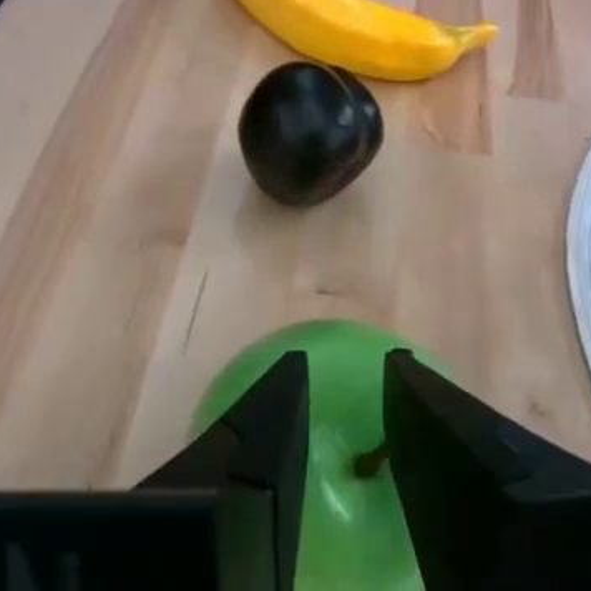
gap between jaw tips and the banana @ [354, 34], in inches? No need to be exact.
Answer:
9 inches.
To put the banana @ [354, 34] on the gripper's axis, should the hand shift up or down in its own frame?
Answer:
Up.
